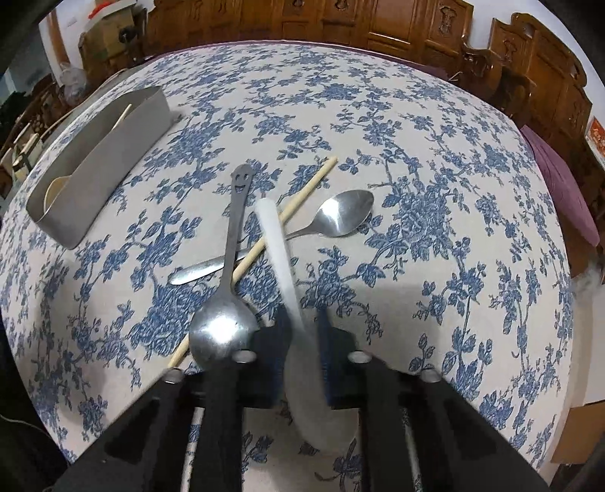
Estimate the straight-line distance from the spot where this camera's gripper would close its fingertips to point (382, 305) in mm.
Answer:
48

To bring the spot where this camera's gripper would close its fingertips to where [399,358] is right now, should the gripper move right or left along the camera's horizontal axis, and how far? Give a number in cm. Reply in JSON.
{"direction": "right", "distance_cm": 5.6}

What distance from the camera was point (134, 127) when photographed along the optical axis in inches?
6.65

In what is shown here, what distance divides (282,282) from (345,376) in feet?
0.24

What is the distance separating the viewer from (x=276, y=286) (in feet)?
0.45

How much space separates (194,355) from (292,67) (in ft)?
1.38

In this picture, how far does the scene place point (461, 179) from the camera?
182mm

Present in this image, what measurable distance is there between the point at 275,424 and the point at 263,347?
0.06 m

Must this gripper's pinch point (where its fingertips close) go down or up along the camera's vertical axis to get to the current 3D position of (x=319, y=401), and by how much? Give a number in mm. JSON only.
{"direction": "down", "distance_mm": 40}

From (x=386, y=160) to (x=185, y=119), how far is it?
0.24 m

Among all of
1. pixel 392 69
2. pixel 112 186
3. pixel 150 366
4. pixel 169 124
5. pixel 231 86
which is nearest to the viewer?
pixel 150 366

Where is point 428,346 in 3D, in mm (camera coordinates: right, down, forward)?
(78, 55, 119)

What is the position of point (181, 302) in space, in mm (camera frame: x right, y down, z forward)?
(-76, 30, 132)

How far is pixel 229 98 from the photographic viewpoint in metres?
0.25

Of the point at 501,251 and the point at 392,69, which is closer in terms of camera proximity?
the point at 501,251

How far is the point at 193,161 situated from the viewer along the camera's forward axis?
0.620 ft

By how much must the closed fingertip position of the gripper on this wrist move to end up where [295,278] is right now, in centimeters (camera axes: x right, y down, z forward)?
(-0.5, -2.3, 1.0)

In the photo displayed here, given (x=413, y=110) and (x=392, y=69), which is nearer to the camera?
(x=413, y=110)

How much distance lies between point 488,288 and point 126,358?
26.5cm

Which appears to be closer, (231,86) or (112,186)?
(112,186)

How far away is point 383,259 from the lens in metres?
0.14

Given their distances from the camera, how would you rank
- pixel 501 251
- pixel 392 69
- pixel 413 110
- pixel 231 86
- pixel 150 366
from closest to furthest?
1. pixel 150 366
2. pixel 501 251
3. pixel 413 110
4. pixel 231 86
5. pixel 392 69

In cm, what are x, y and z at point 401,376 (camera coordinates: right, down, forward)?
(3.5, 4.2, 6.9)

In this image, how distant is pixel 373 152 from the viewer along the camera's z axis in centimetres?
19.2

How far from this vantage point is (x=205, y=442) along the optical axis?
0.04 m

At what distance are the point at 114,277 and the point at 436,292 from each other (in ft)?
0.77

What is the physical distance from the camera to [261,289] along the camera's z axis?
0.14 m
